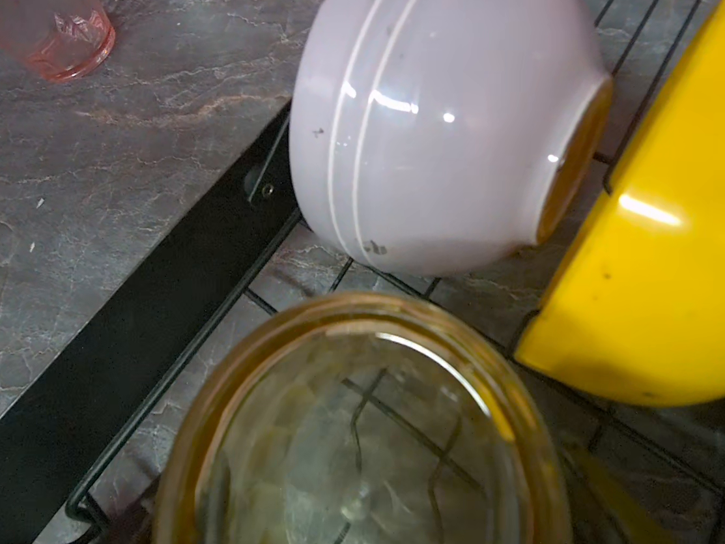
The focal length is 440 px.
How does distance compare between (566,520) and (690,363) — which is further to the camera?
(690,363)

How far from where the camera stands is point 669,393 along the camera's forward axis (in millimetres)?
104

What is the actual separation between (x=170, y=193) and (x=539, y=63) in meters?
0.21

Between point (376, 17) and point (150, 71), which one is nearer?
point (376, 17)

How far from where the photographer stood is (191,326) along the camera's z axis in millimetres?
178

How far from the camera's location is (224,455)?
0.08 meters

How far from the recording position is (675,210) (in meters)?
0.08

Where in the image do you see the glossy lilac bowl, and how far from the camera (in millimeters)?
(430, 100), 102 millimeters

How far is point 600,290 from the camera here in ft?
0.30

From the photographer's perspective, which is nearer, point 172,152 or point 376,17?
point 376,17

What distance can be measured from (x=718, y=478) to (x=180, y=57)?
35.2cm

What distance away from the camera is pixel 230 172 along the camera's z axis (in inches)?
5.98

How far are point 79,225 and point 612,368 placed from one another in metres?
0.27

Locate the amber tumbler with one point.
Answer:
[364,471]

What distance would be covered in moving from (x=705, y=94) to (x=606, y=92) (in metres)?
0.04

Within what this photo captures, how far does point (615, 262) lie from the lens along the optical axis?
0.286 feet

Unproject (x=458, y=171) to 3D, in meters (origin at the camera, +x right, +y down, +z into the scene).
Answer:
(0.024, -0.024, 0.107)

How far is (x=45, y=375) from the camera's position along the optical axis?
0.449 ft

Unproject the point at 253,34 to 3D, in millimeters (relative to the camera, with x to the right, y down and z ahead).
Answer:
(-74, -153, 288)
